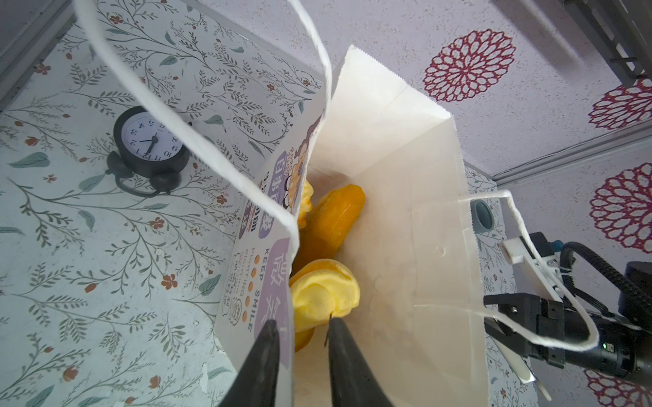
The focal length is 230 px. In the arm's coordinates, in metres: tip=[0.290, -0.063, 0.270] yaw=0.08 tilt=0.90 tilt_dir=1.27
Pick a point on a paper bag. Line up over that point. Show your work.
Paper bag: pixel (406, 176)
Where the gripper would land: (254, 314)
Gap right in the image: about 0.126 m
Gap up in the image: about 0.110 m
Image right, in the arm's axes = (cos(yaw), sin(yaw)) = (cos(0.08), sin(0.08)) = (0.997, 0.080)
Image up, in the arm's axes = (-sin(yaw), cos(yaw)) = (-0.080, 0.997)
Move = gap right * image right + gap up * image up = 0.126 * (0.997, 0.080) + 0.110 * (-0.080, 0.997) = (0.117, 0.120) m
New position = tip + move = (0.290, -0.063) + (0.117, 0.120) = (0.407, 0.057) m
Distance to move = sqrt(0.117^2 + 0.120^2) = 0.168 m
Lined up to begin with (within 0.02 m)? 0.168 >= 0.02, so no
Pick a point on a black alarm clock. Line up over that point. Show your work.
Black alarm clock: pixel (149, 144)
Where the gripper would land: (254, 314)
Gap right in the image: about -0.121 m
Gap up in the image: about 0.191 m
Image right, in the arm's axes = (cos(yaw), sin(yaw)) = (cos(0.08), sin(0.08)) = (0.997, 0.080)
Image up, in the arm's axes = (-sin(yaw), cos(yaw)) = (-0.080, 0.997)
Move = gap right * image right + gap up * image up = -0.121 * (0.997, 0.080) + 0.191 * (-0.080, 0.997) = (-0.136, 0.181) m
New position = tip + move = (0.290, -0.063) + (-0.136, 0.181) = (0.154, 0.118) m
Distance to move = sqrt((-0.136)^2 + 0.181^2) = 0.226 m
Lined up to begin with (within 0.02 m)? 0.226 >= 0.02, so no
